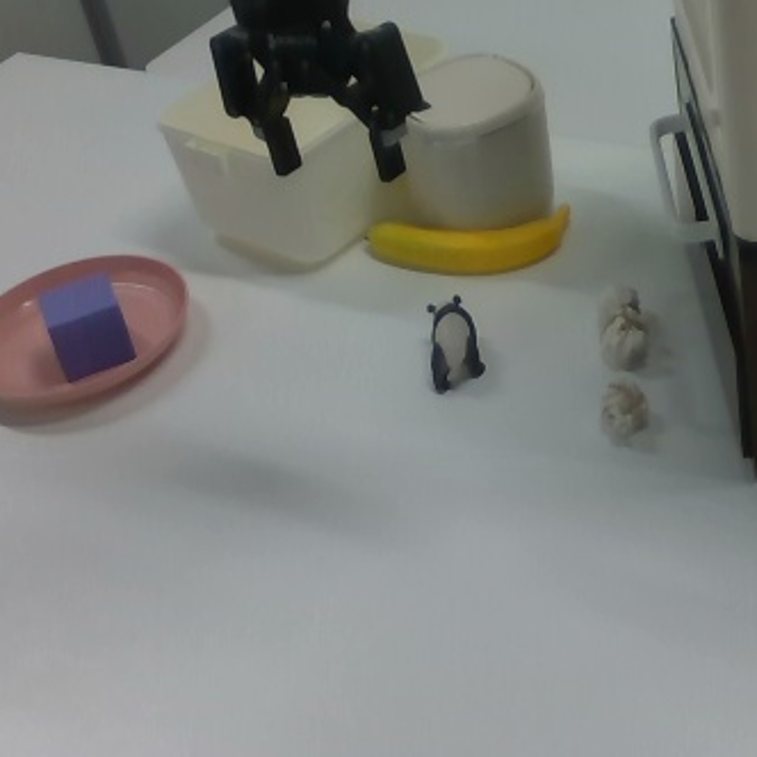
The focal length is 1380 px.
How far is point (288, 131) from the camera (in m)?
0.958
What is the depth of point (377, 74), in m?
0.868
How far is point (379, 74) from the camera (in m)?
0.867
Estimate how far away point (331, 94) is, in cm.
88.8
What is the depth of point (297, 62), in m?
0.887
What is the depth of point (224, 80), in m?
0.938
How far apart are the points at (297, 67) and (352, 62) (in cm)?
3.5
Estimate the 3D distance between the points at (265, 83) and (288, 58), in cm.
2.7
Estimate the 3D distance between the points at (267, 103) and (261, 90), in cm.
1.0
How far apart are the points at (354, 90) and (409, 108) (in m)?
0.038
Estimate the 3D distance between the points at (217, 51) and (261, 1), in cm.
8.9
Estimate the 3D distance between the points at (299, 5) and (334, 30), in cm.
2.8
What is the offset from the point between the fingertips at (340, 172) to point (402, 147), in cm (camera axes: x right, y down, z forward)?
4.6, -1.6, -3.4
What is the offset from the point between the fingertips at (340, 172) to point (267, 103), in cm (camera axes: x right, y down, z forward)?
-4.5, -4.5, -2.1
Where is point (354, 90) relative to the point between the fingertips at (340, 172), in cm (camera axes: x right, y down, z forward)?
1.7, -5.1, -5.4
